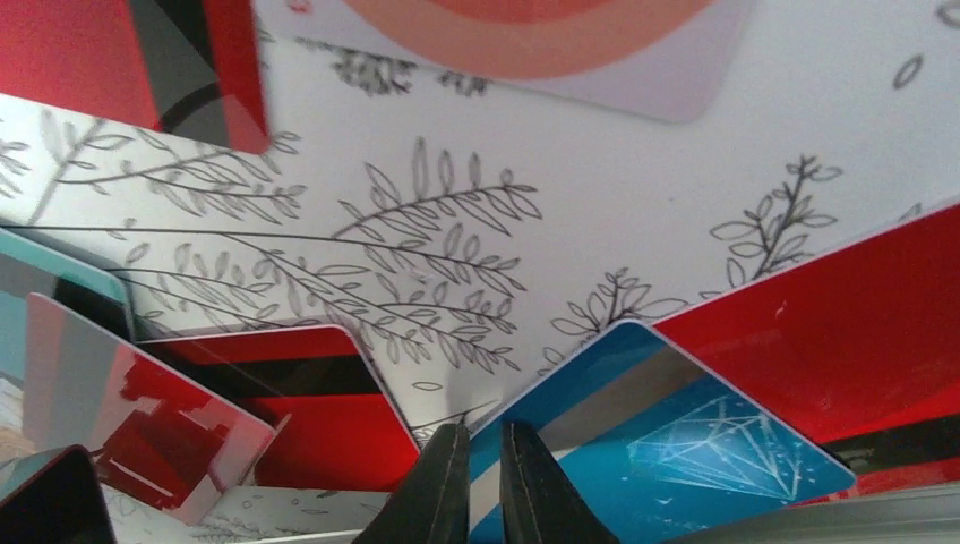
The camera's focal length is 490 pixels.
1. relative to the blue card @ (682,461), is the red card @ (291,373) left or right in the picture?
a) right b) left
b
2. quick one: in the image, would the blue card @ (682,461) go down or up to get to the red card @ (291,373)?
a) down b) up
b
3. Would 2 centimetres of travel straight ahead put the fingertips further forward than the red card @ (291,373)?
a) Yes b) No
a
